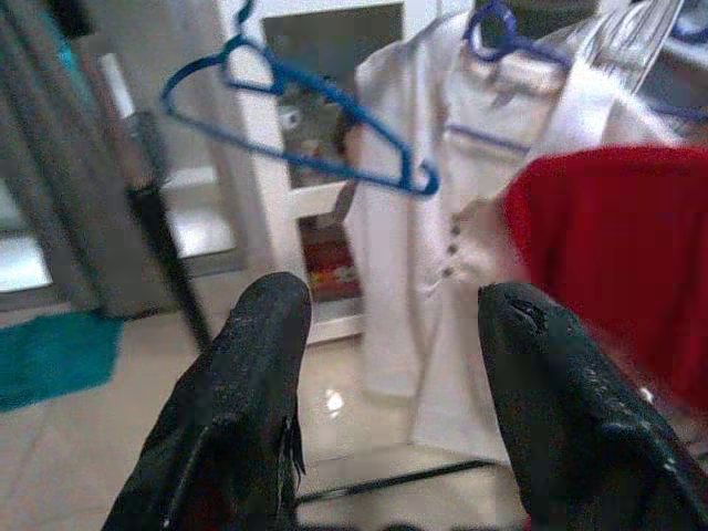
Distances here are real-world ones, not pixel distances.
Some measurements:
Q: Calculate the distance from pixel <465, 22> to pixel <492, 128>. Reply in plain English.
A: Measured point to point, pixel <465, 22> and pixel <492, 128> are 9.6 centimeters apart.
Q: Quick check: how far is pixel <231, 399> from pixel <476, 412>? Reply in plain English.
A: Between pixel <231, 399> and pixel <476, 412>, the distance is 65.9 centimeters.
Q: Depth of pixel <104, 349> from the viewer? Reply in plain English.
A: Measured from the camera, pixel <104, 349> is 103.6 centimeters away.
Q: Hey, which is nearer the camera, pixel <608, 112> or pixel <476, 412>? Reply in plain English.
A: Pixel <608, 112> and pixel <476, 412> differ in depth, and the closer of them is pixel <608, 112>.
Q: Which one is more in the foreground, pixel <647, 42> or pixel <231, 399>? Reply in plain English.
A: Between pixel <647, 42> and pixel <231, 399>, the one more in the foreground is pixel <231, 399>.
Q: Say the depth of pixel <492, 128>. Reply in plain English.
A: The z-distance from the camera to pixel <492, 128> is 41.7 centimeters.
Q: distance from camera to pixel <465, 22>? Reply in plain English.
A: The distance between the lens and pixel <465, 22> is 39.6 centimeters.
